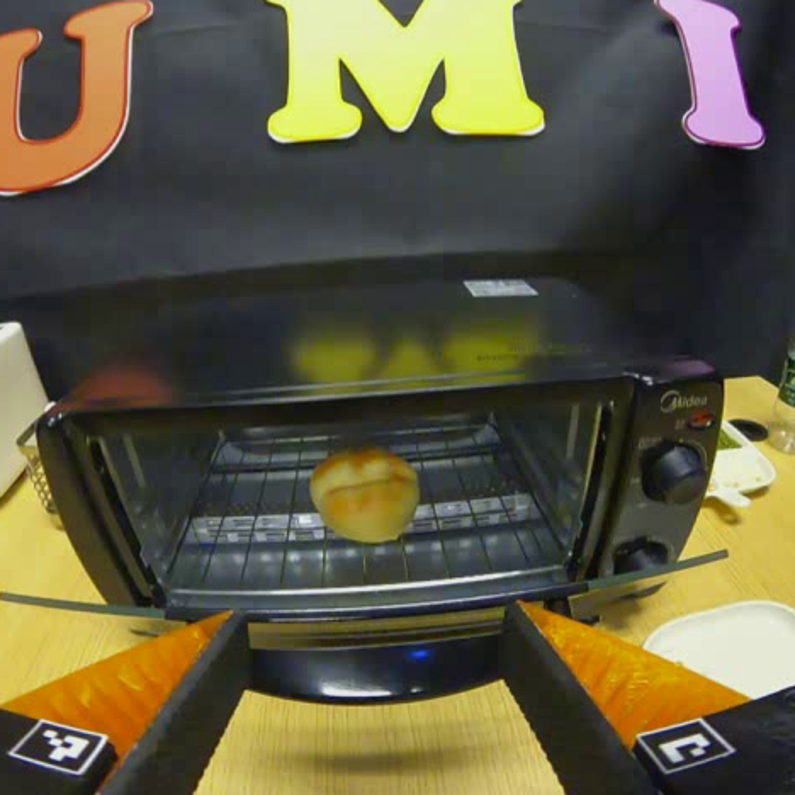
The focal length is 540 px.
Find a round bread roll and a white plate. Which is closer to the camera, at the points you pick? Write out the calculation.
Round bread roll: pixel (362, 486), depth ≈ 31.6 cm
White plate: pixel (748, 644), depth ≈ 25.1 cm
Compare the depths: 25.1 < 31.6
Closer to the camera: white plate
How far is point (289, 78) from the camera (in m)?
0.506
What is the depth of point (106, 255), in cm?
55.4
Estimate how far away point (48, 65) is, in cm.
46.2
